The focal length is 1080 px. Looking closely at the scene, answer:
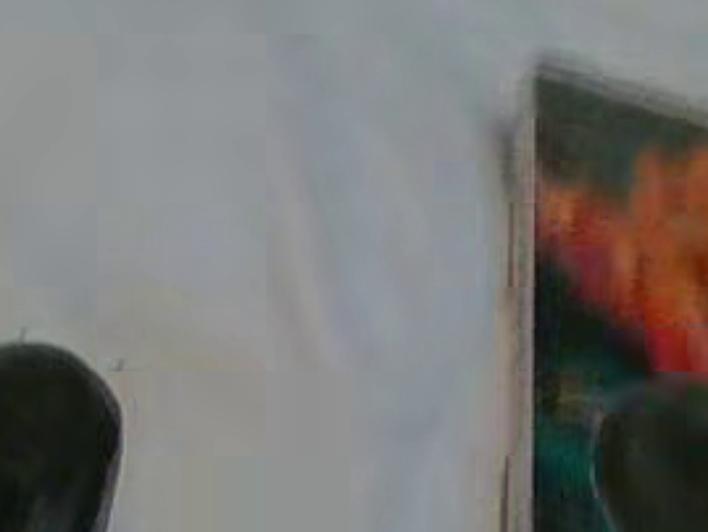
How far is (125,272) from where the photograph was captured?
0.21m

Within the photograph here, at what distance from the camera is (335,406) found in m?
0.21

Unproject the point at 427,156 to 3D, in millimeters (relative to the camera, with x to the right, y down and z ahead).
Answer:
(18, -27, 268)

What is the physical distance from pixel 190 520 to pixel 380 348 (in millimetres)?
59

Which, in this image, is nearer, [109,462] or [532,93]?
[109,462]

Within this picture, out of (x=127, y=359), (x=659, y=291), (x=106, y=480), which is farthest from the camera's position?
(x=659, y=291)

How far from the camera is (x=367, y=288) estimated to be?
23.4cm

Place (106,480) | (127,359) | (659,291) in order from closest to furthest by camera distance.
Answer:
1. (106,480)
2. (127,359)
3. (659,291)

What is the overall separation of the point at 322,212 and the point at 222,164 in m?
0.03

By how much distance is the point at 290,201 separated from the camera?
0.24 m

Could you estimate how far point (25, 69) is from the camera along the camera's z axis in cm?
23.2

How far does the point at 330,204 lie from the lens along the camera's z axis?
0.804 ft

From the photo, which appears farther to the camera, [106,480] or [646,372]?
[646,372]

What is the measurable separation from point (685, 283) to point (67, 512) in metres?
0.21

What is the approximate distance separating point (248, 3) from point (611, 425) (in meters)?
0.20

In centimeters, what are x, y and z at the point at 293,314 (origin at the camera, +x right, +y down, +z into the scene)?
(-1.3, 1.0, 22.2)

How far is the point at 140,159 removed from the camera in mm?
230

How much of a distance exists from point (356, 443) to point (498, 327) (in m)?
0.05

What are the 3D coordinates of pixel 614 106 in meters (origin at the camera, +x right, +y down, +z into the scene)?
(0.069, -0.042, 0.296)

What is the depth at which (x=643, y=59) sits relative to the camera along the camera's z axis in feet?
1.10

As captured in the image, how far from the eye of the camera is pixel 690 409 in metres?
0.10

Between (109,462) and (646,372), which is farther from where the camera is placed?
(646,372)

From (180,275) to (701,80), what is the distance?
0.20 meters
